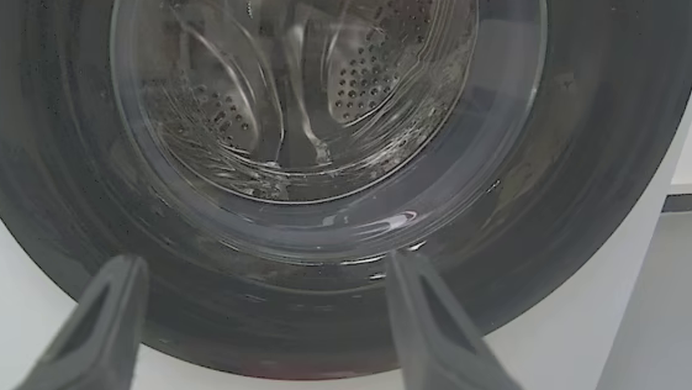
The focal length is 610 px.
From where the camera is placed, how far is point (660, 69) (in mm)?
433

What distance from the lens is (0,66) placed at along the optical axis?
356 mm

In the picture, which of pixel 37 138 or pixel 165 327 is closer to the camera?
pixel 37 138

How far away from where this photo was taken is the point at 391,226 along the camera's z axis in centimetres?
51.7

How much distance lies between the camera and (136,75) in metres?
0.432

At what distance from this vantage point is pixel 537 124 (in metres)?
0.466

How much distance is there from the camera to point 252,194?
1.660 ft

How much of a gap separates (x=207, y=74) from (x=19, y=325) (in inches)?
10.12

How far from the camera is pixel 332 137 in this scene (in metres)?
0.511

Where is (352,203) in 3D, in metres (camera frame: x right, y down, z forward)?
(0.004, 0.008, 0.534)

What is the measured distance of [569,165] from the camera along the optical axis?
46.6 cm

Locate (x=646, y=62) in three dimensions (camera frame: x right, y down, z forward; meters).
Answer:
(0.203, -0.089, 0.432)

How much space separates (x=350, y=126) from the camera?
51.1 cm

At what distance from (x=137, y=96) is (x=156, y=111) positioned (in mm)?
20

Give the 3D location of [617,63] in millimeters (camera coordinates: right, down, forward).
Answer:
(184, -89, 434)

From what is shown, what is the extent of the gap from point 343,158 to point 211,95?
12.3cm

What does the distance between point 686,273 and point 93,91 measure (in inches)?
43.17

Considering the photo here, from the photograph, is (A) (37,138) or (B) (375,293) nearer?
(A) (37,138)

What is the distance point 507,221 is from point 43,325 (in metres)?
0.384

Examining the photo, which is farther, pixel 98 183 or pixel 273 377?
pixel 273 377

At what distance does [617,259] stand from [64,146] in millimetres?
478
